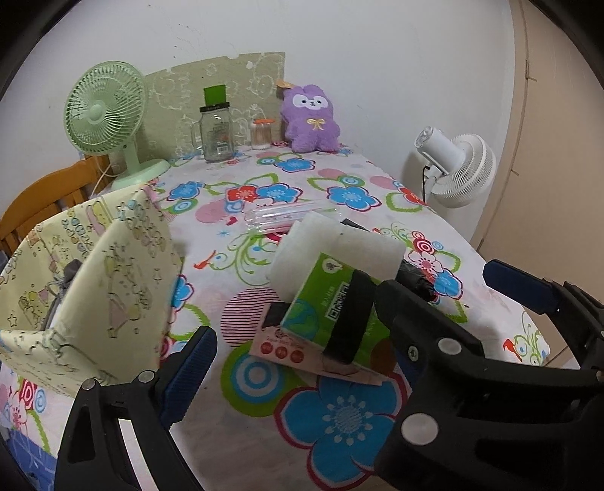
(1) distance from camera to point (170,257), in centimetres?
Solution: approx. 18.9 centimetres
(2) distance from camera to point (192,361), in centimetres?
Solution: approx. 8.3 centimetres
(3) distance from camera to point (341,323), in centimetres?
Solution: approx. 12.8 centimetres
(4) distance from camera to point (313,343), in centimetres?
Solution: approx. 12.6 centimetres
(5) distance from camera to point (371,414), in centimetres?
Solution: approx. 12.1 centimetres
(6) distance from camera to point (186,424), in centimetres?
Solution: approx. 11.1 centimetres
